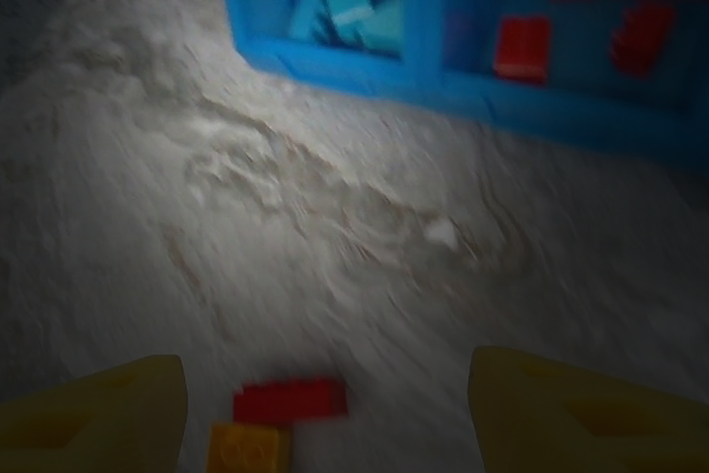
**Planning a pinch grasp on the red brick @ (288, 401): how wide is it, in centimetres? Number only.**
2.5

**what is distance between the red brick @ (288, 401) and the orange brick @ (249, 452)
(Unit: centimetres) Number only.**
4.3

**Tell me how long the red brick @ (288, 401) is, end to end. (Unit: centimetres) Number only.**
6.9

